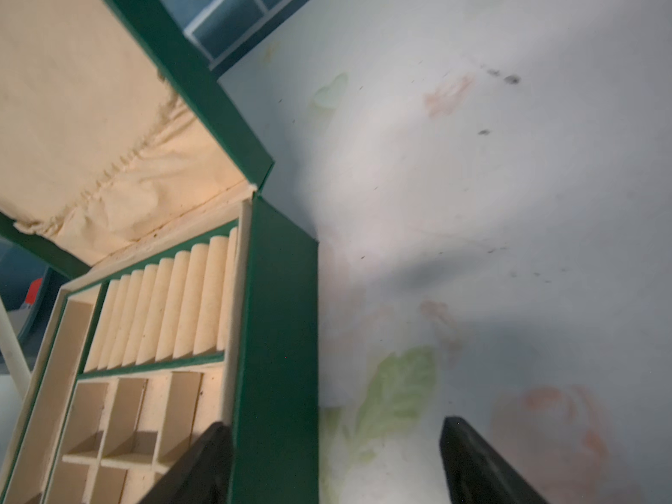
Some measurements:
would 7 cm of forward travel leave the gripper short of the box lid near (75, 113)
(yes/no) Yes
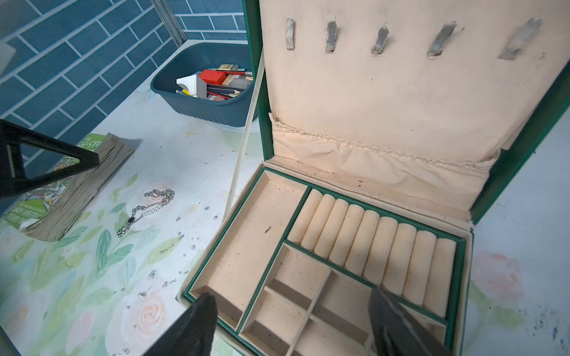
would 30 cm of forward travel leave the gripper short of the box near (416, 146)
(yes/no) No
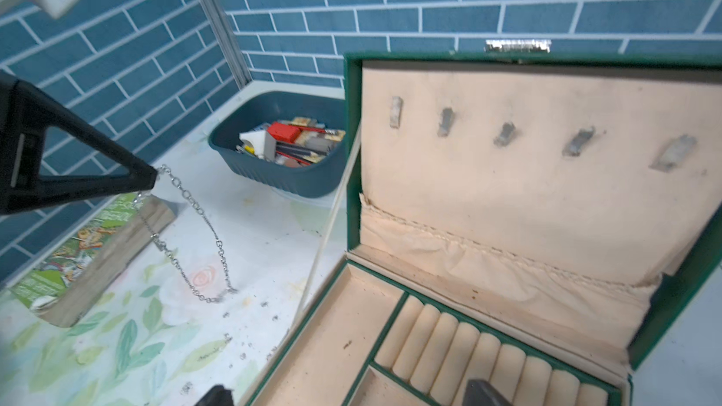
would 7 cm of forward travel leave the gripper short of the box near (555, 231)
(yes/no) Yes
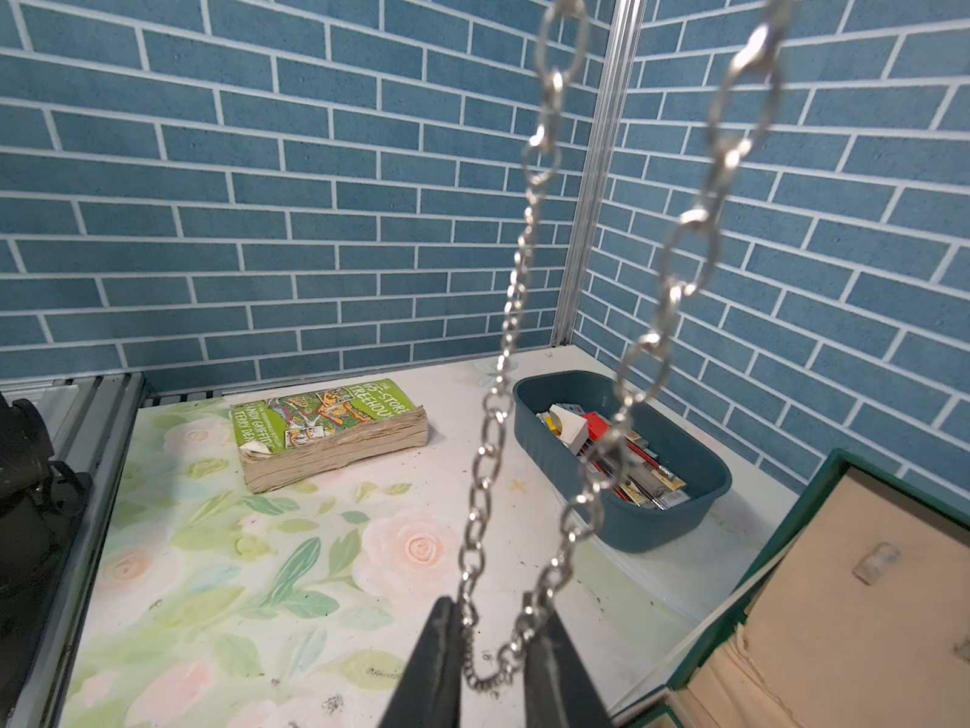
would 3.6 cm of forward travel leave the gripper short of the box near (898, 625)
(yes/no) Yes
